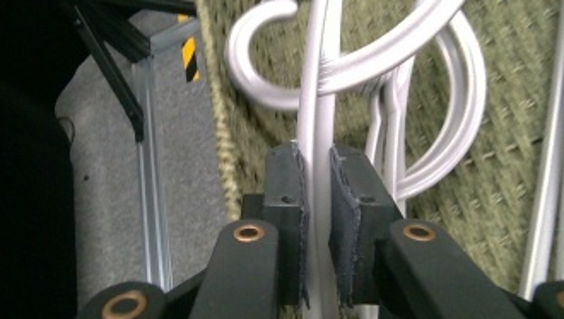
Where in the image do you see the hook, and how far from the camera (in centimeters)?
[238,50], 18.3 centimeters

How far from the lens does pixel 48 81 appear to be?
3.809ft

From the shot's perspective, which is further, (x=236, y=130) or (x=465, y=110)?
(x=465, y=110)

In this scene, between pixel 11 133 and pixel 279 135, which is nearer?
pixel 279 135

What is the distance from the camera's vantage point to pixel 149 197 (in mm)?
1113

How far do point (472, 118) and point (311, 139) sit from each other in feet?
0.403

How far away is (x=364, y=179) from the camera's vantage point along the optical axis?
0.087 m

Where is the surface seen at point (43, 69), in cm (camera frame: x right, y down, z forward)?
(-73.9, -28.1, 112.3)

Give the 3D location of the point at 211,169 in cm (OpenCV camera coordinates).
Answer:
(-20.6, 2.9, 107.2)

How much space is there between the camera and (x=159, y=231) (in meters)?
1.063

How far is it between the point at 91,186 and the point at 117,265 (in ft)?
0.970

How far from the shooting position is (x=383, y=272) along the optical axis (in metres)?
0.076

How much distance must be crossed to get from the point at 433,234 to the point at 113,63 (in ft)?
4.185

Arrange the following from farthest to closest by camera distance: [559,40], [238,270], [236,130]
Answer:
[559,40], [236,130], [238,270]

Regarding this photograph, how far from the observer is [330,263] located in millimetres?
98

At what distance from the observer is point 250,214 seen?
0.087 m

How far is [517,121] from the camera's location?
219 mm

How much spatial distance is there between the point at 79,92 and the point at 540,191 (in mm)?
1492
